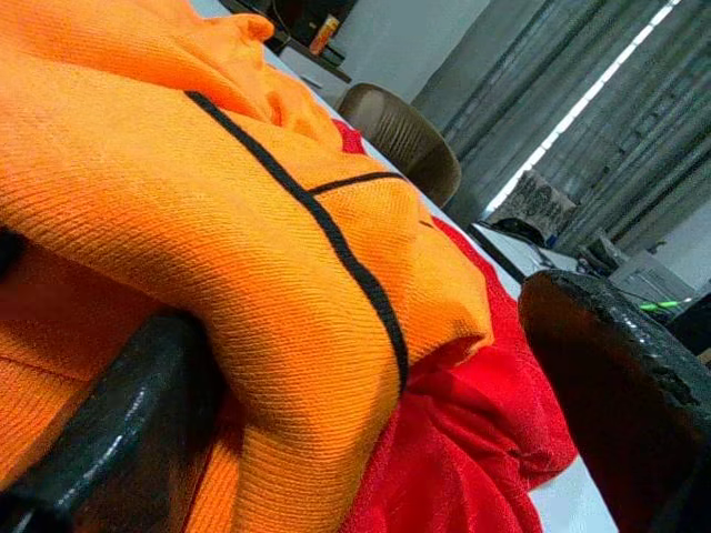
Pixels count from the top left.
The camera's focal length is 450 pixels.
From this vantage point, how far off is pixel <497, 506> (mm)?
Approx. 167 mm
What's the straight distance from pixel <294, 372> over to pixel <46, 279> (mm)?
Approx. 49 mm
Say the depth of pixel <294, 372>. (in mm)
Approx. 75 mm
From this vantage point, how far off is pixel <441, 401> (mm)?
Approx. 192 mm
Next, the distance between pixel <399, 183> and pixel <497, 506>. (in mm)
Approx. 128 mm
What is the Euclidean distance between pixel <441, 401> and pixel <343, 269> (mm)?
Approx. 123 mm
camera to pixel <46, 279> distance pls
(in mm)
Approx. 82 mm
distance camera pixel <607, 465>
(in mm)
Approx. 77 mm
